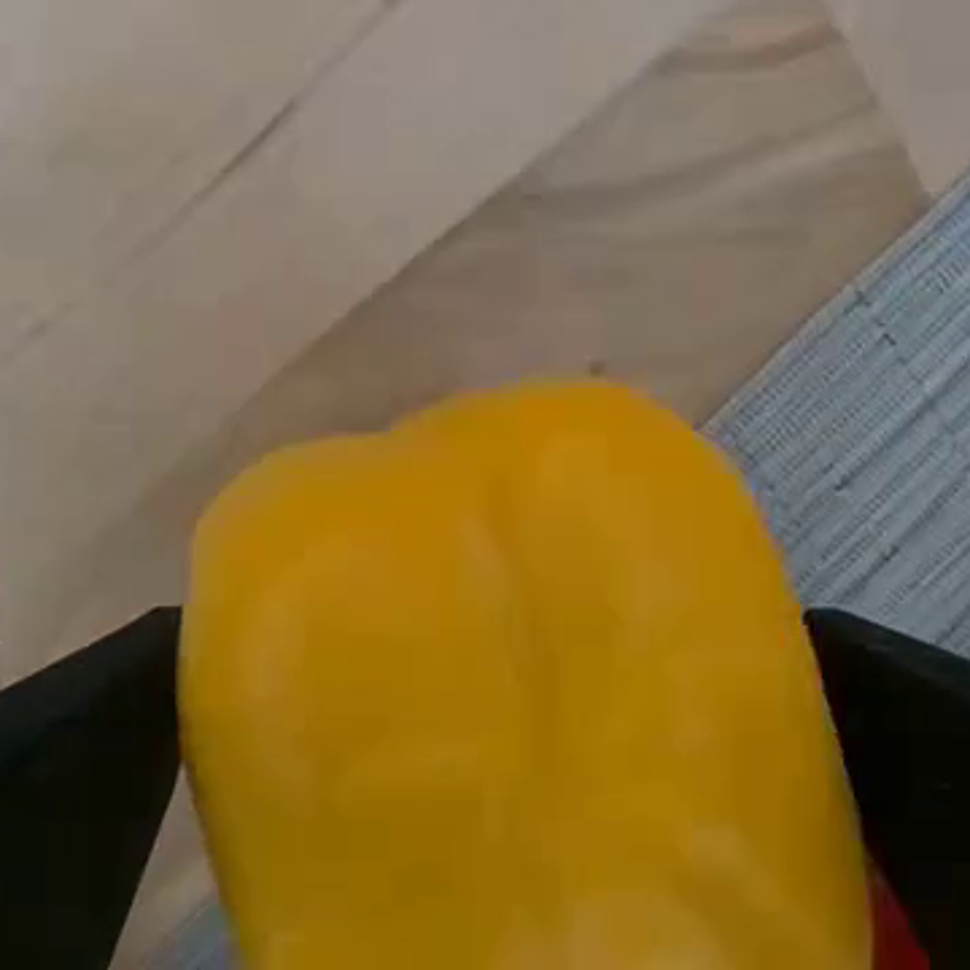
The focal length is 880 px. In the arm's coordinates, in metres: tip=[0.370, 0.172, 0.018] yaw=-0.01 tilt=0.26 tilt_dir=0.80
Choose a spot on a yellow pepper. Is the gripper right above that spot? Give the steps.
Yellow pepper: at (513, 672)
Spot straight below the gripper: (512, 643)
Gap right in the picture ≈ -0.007 m
Gap up in the picture ≈ 0.006 m (measured parallel to the ground, though from here the point appears below the landing spot)
Picture right, in the arm's axes = (cos(yaw), sin(yaw)) = (cos(-0.01), sin(-0.01)) = (1.000, -0.010)
Picture up, in the arm's axes = (-sin(yaw), cos(yaw)) = (0.010, 1.000)
Move = gap right × picture right + gap up × picture up = -0.007 × (1.000, -0.010) + 0.006 × (0.010, 1.000) = (-0.007, 0.006) m
Target = tip + move = (0.370, 0.172) + (-0.007, 0.006) = (0.363, 0.178) m
Length of the move = √((-0.007)² + 0.006²) = 0.009 m
Lined up (within 0.02 m)? 0.009 < 0.02, so yes
